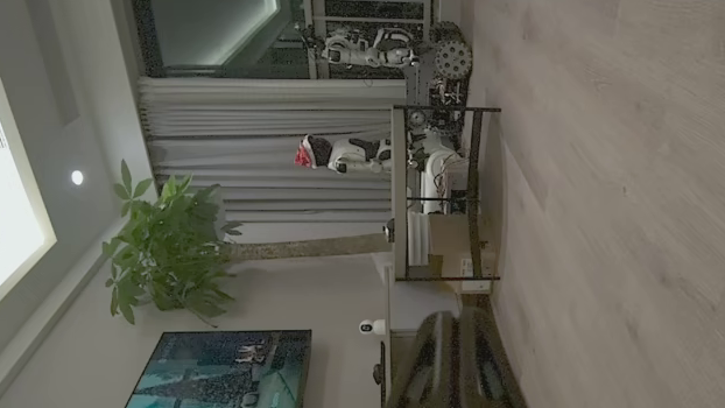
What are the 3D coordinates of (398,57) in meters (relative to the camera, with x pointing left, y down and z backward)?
(-0.212, -0.828, -3.390)

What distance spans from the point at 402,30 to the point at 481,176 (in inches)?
43.29

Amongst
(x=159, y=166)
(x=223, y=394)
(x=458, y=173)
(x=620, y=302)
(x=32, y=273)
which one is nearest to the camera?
(x=620, y=302)

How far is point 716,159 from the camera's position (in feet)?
2.67

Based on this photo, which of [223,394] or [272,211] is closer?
[223,394]

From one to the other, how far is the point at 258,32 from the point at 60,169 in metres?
1.57

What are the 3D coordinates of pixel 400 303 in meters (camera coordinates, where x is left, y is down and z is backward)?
(-0.169, 0.444, -2.549)

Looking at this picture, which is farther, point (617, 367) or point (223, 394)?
point (223, 394)

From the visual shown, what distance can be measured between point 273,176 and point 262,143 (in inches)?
8.87

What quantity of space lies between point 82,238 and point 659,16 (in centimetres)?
404.9

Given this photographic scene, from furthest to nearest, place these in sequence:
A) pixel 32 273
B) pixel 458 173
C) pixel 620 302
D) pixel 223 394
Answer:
pixel 32 273, pixel 458 173, pixel 223 394, pixel 620 302

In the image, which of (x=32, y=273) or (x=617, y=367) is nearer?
(x=617, y=367)

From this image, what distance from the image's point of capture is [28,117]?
12.632 ft

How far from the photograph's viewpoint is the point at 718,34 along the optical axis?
0.80m

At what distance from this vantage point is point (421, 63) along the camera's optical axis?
335.1 cm

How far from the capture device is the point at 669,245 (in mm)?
961

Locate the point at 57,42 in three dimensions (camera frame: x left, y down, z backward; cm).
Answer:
(188.8, -100.3, -402.6)

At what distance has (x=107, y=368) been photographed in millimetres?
3029

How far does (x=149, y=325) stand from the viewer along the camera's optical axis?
3.27 metres

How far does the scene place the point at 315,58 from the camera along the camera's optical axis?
13.435 ft

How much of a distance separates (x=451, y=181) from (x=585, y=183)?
5.749 feet

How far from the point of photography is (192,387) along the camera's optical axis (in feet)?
8.94

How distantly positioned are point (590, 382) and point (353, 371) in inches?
58.41
